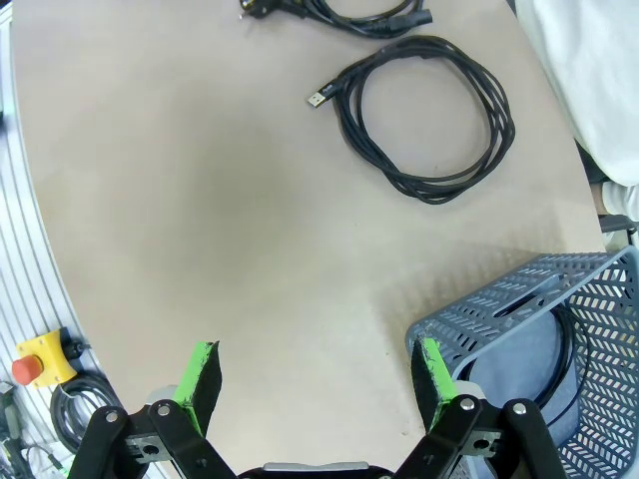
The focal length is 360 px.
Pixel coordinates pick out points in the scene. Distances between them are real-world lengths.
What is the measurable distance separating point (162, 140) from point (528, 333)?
432 millimetres

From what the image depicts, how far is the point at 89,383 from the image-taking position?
16.86 inches

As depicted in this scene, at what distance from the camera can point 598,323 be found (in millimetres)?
299

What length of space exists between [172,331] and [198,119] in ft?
0.667

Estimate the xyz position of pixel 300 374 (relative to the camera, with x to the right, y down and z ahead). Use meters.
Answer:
(-0.018, 0.122, 0.334)

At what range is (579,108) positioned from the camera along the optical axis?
12.89 inches

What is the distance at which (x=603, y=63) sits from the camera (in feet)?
0.890

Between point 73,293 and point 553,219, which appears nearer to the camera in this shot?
point 73,293

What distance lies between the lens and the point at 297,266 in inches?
12.93

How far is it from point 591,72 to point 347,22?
11.12 inches

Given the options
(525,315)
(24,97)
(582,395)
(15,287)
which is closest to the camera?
(525,315)

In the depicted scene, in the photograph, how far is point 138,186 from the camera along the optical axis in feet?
1.020

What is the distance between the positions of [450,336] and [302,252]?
0.490ft

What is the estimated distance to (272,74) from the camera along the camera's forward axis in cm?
31.8

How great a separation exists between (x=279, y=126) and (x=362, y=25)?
0.440ft

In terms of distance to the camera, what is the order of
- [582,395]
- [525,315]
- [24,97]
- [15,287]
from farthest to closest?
1. [15,287]
2. [582,395]
3. [24,97]
4. [525,315]

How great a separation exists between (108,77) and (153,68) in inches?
2.06

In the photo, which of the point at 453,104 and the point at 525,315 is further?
the point at 453,104

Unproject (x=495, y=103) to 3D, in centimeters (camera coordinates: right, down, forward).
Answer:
(17.5, -14.3, 30.9)

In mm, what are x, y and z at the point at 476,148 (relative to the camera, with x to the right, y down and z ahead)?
(163, -103, 340)

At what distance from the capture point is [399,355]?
34.2cm

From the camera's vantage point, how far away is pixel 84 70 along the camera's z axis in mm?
297
